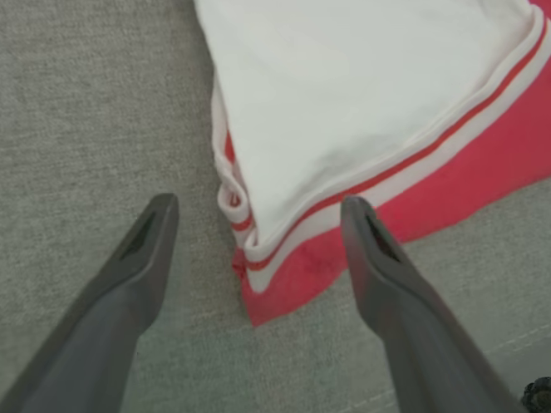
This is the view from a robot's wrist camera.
Tell me the distance from the viewpoint to the spot at pixel (429, 307).
=> 0.076 m
What's the distance from my viewpoint to the spot at pixel (479, 88)?
=> 0.154 m
What is the range offset of the spot at pixel (470, 307) behind the spot at pixel (223, 29)?
=> 0.034 m
Need depth of the spot at pixel (11, 179) from the camera.
=> 0.108 m
What's the z-distance of the spot at pixel (237, 56) from the camera?
=> 0.125 m
Tell me the distance between the camera and the spot at pixel (238, 22).
=> 0.128 m
dist the spot at pixel (470, 307) to the spot at pixel (238, 22)?
=> 0.134 m
